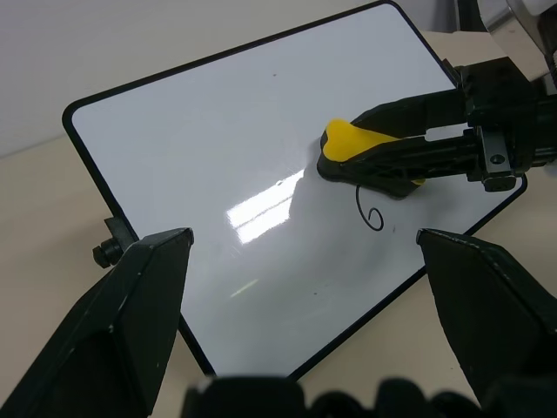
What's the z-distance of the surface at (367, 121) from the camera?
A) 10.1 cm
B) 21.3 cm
B)
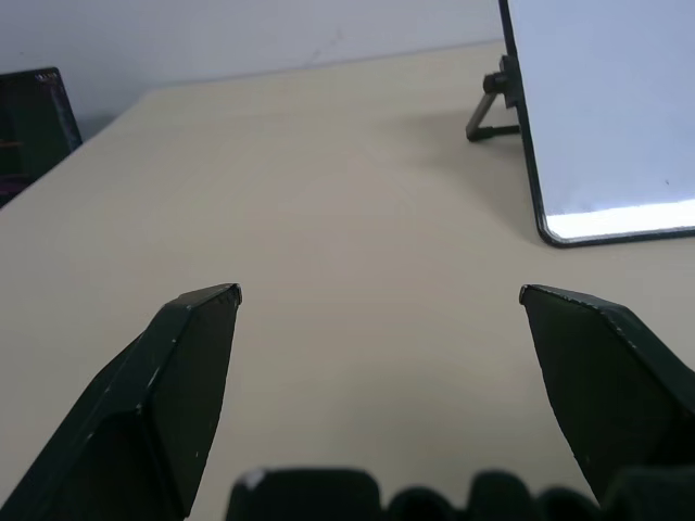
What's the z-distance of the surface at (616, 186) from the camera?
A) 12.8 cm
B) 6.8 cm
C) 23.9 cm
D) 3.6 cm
C)
